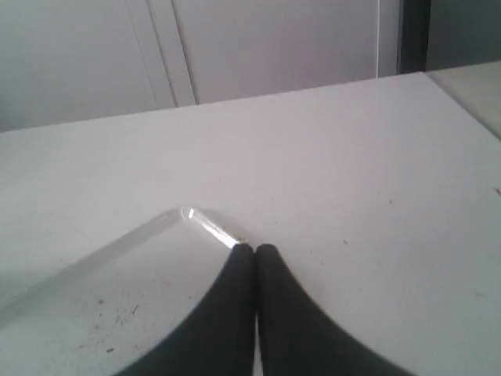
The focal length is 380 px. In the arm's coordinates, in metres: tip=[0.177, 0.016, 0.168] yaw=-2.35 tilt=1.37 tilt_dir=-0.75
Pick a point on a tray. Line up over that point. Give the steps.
Tray: pixel (118, 251)
Going straight down, the gripper lands: below the picture
Error right in the picture ≈ -0.158 m
Error up in the picture ≈ 0.214 m
Picture right, in the arm's axes = (cos(yaw), sin(yaw)) = (cos(-2.35), sin(-2.35)) = (-0.703, -0.711)
Picture up, in the arm's axes = (-sin(yaw), cos(yaw)) = (0.711, -0.703)
Move = error right × picture right + error up × picture up = -0.158 × (-0.703, -0.711) + 0.214 × (0.711, -0.703) = (0.263, -0.038) m
New position = tip + move = (0.177, 0.016) + (0.263, -0.038) = (0.440, -0.022) m
Distance to move = √(0.263² + (-0.038)²) = 0.266 m
Lined up before moving (within 0.02 m)? 0.266 ≥ 0.02, so no
